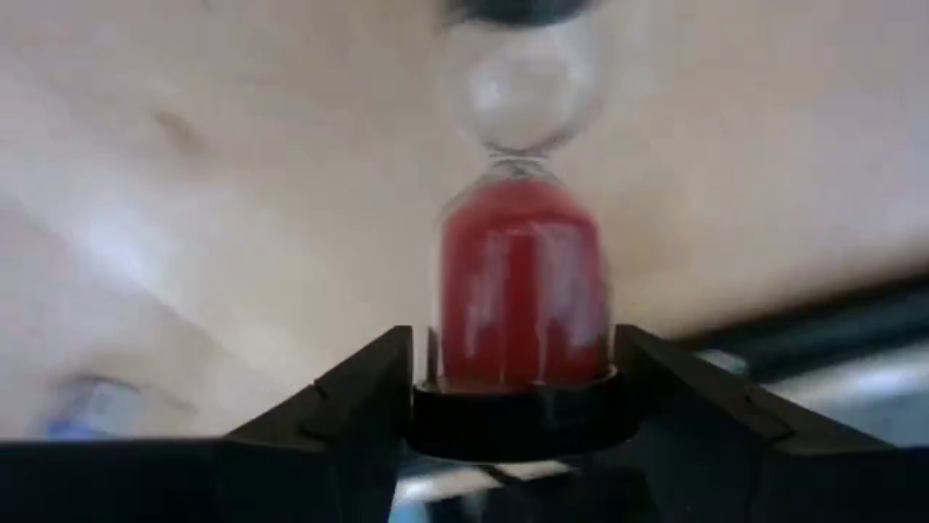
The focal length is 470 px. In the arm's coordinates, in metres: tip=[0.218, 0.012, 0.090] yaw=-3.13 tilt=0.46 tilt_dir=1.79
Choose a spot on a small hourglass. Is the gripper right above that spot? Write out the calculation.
Small hourglass: pixel (518, 276)
Where the gripper would land: (470, 133)
Gap right in the image ≈ -0.002 m
Gap up in the image ≈ 0.028 m (as if seen from straight overhead; perspective puts the point's pixel below the landing spot)
Image right, in the arm's axes = (cos(yaw), sin(yaw)) = (cos(-3.13), sin(-3.13)) = (-1.000, -0.012)
Image up, in the arm's axes = (-sin(yaw), cos(yaw)) = (0.012, -1.000)
Move = gap right × image right + gap up × image up = -0.002 × (-1.000, -0.012) + 0.028 × (0.012, -1.000) = (0.002, -0.028) m
Target = tip + move = (0.218, 0.012) + (0.002, -0.028) = (0.220, -0.016) m
Length of the move = √(0.002² + (-0.028)²) = 0.028 m
Lined up (within 0.02 m)? 0.028 ≥ 0.02, so no
